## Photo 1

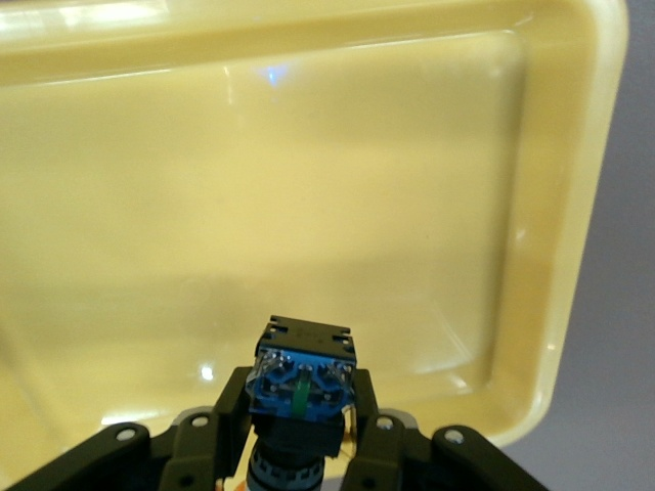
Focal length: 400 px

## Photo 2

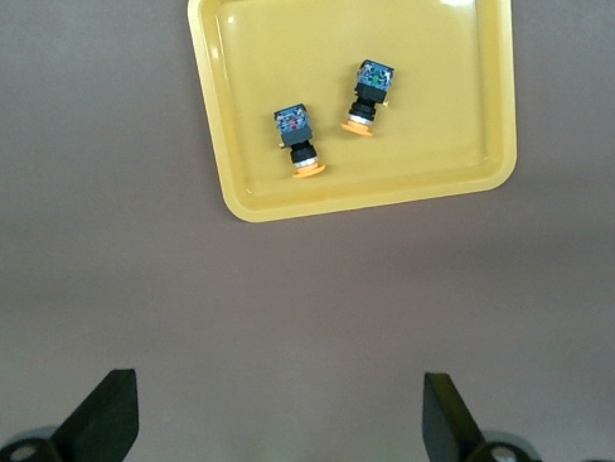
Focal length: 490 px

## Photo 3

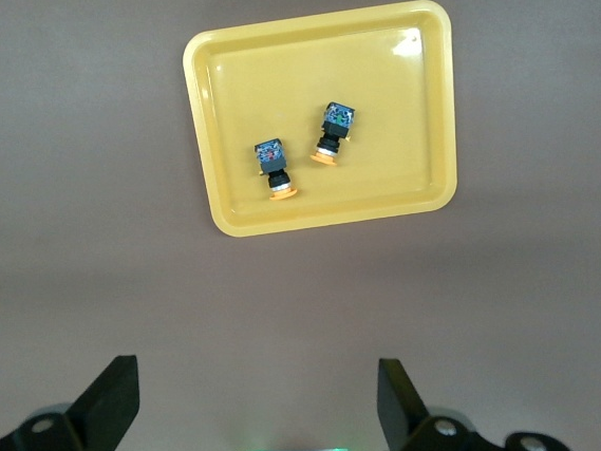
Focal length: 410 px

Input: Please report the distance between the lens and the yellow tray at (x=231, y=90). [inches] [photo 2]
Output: 21.3 in.
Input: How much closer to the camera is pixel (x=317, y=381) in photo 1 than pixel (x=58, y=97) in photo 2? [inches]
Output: 16.4 in.
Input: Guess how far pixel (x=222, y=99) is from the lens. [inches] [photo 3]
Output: 21.1 in.
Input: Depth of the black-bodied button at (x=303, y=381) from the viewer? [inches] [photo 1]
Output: 5.0 in.
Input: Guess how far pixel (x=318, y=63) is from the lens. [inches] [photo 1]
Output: 6.7 in.
